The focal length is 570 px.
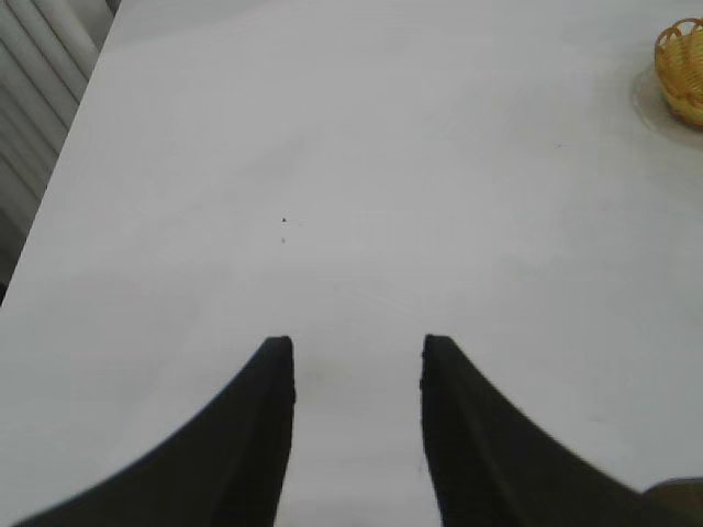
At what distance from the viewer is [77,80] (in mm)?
655

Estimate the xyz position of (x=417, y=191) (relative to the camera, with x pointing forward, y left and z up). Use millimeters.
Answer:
(432, -45, 44)

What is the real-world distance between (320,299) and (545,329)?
14.6 cm

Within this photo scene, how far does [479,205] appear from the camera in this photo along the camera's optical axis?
16.52 inches

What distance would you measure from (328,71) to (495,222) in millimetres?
224

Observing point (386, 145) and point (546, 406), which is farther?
point (386, 145)

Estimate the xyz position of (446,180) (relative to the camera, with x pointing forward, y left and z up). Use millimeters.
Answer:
(437, -68, 53)

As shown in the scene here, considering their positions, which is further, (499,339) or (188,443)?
(499,339)

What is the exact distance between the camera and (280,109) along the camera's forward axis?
499 millimetres

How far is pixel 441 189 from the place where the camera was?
1.418ft

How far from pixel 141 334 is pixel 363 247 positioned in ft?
0.52

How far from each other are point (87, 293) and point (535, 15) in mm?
471

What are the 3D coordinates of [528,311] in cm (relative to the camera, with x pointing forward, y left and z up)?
(36.6, -10.9, -4.0)

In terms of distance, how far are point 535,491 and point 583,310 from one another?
32.0cm

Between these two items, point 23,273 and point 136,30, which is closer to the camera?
point 23,273

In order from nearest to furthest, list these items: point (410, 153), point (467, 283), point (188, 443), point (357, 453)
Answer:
1. point (188, 443)
2. point (357, 453)
3. point (467, 283)
4. point (410, 153)

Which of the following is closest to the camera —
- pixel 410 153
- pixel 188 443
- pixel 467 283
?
pixel 188 443

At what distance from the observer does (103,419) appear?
342 millimetres

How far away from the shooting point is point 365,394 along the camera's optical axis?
341mm

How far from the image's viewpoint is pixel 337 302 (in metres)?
0.38

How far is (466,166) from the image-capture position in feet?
1.46

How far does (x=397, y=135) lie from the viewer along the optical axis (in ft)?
1.54

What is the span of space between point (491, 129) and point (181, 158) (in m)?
0.26
